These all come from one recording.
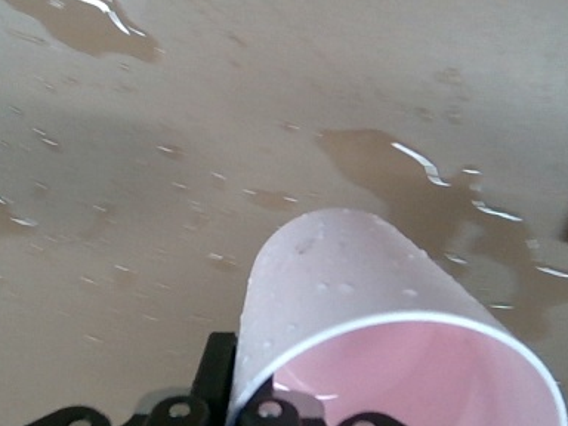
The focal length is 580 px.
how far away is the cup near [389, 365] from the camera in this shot 7.9 inches
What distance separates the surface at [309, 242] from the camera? 6.8 inches
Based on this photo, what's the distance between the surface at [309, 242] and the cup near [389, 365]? 2.3 inches
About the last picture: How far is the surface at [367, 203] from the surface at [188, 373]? 6.2 inches
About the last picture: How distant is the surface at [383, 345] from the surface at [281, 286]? 2.6 inches
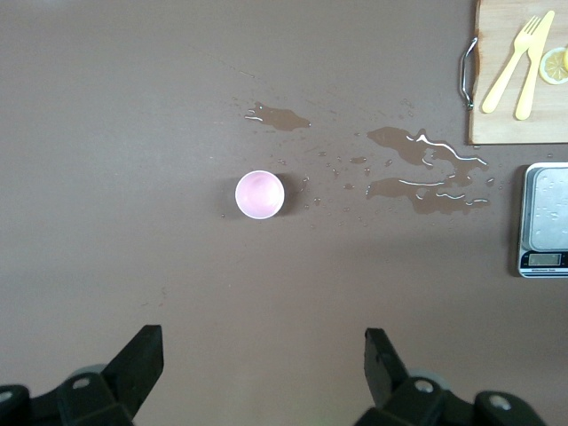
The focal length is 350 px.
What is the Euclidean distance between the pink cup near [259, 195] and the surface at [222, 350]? 12.5 inches
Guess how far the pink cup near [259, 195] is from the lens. 22.9 inches
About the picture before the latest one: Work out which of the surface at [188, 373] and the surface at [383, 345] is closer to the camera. The surface at [383, 345]
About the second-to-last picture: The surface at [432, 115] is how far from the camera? 13.2 inches
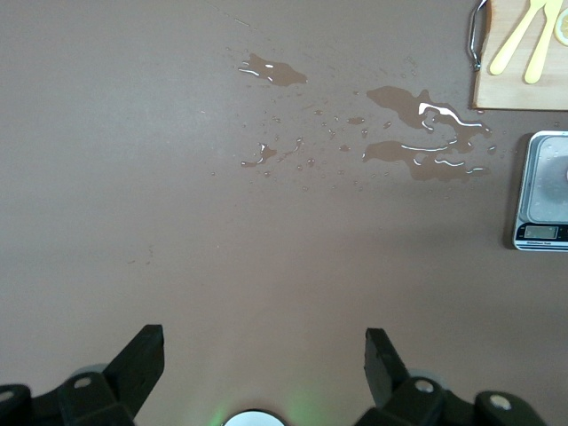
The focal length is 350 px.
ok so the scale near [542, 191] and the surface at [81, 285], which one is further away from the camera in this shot The surface at [81, 285]
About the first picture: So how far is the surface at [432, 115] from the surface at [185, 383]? 9.0 inches
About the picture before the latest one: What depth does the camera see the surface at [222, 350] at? 26.3 inches
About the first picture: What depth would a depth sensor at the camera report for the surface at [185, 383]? 14.9 inches
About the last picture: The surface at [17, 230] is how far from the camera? 25.2 inches
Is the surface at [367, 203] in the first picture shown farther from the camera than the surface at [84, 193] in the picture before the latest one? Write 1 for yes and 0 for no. 0
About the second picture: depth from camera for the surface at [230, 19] 22.9 inches
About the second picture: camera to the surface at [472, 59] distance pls 22.5 inches
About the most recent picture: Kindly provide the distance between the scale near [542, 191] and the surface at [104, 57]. 29.7 inches
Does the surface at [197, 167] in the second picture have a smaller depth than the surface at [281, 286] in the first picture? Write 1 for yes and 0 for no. 0
